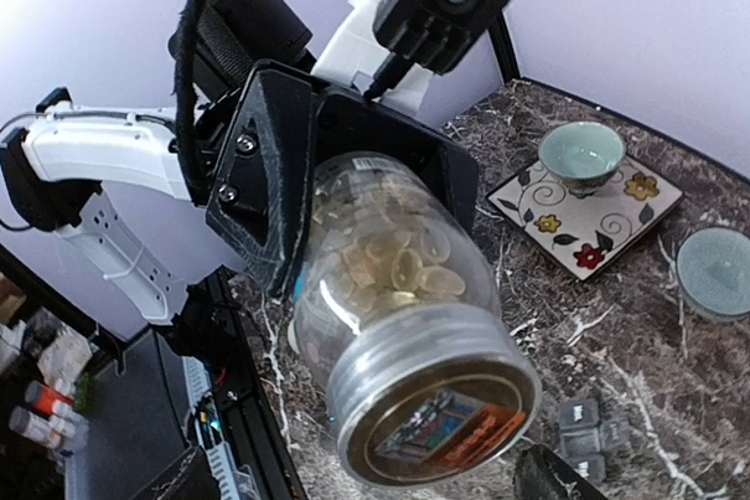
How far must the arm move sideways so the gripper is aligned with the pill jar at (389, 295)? It's 0.4 centimetres to the right.
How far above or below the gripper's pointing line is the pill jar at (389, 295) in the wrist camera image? The pill jar at (389, 295) is 4.7 centimetres up.
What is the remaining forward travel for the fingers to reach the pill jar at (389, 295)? Around 0.6 centimetres to go.
